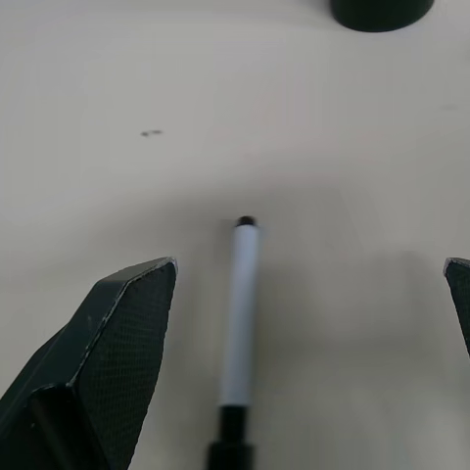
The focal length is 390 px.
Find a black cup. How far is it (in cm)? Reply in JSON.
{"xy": [361, 15], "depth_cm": 20.3}
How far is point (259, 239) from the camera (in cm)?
14.1
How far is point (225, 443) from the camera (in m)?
0.103
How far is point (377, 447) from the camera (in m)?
0.094
